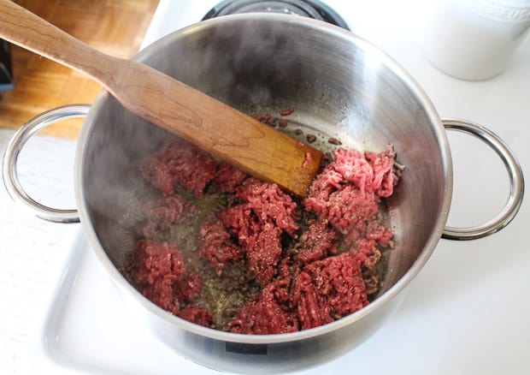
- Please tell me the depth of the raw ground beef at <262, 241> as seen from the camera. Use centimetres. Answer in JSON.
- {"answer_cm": 57.7}
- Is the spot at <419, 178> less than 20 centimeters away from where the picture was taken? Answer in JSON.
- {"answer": false}
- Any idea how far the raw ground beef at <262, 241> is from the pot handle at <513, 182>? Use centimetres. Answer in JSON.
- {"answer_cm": 17.1}
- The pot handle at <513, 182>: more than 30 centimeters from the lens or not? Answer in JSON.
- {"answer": true}
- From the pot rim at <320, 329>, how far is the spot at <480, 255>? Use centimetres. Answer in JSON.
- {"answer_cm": 16.5}
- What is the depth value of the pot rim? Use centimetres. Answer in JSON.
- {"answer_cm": 45.7}
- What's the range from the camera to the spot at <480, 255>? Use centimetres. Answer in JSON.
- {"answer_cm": 57.0}
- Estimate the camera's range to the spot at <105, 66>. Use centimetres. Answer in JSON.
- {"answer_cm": 53.0}
